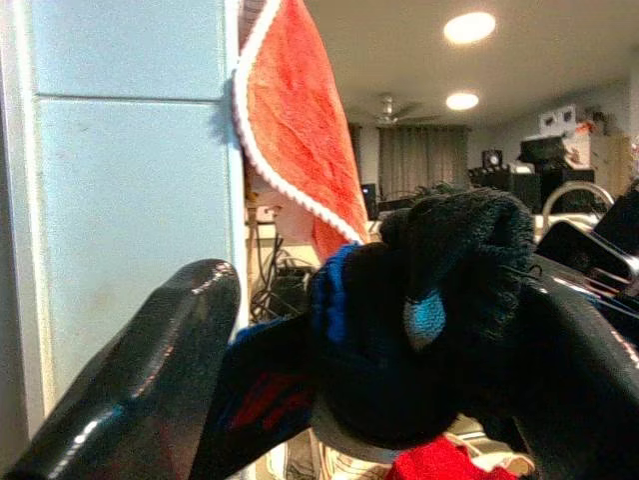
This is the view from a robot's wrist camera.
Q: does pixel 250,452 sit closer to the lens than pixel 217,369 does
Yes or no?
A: no
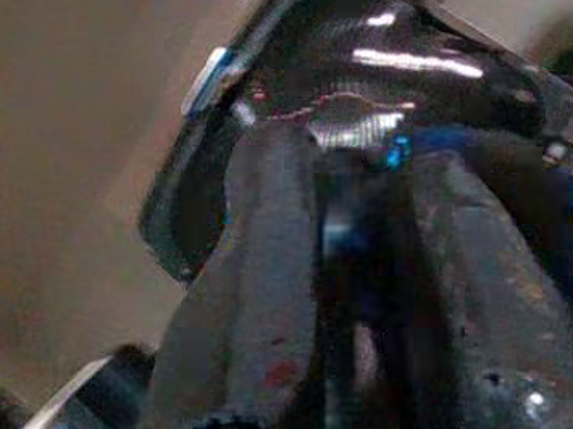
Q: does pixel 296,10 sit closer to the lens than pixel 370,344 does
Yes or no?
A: no
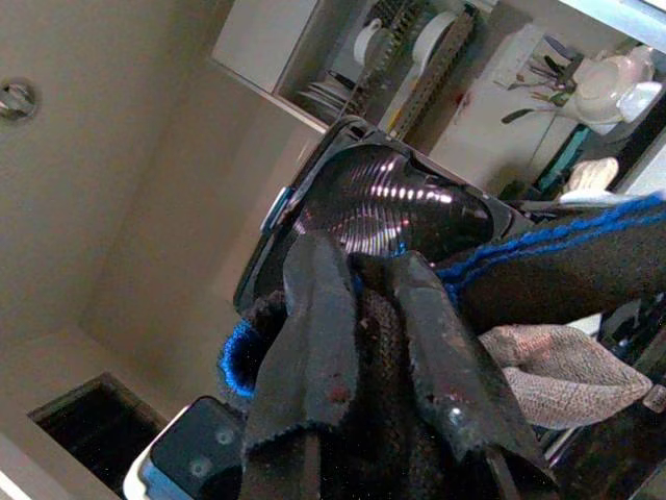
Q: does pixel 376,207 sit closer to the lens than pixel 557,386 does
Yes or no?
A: no
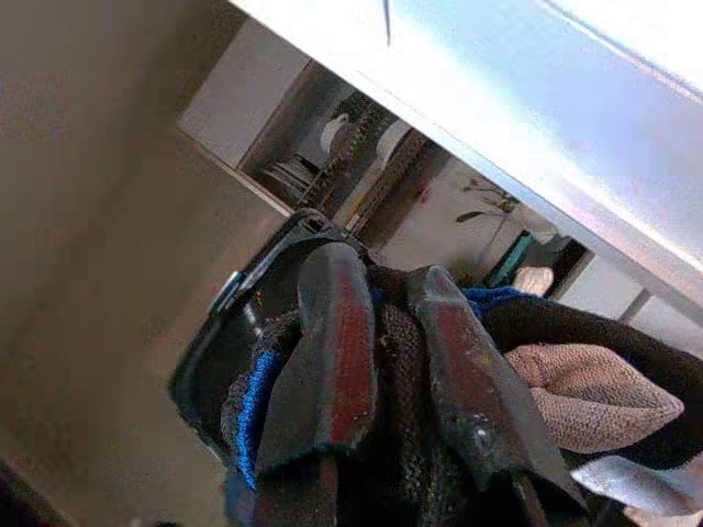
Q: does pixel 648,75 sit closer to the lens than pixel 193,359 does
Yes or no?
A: yes
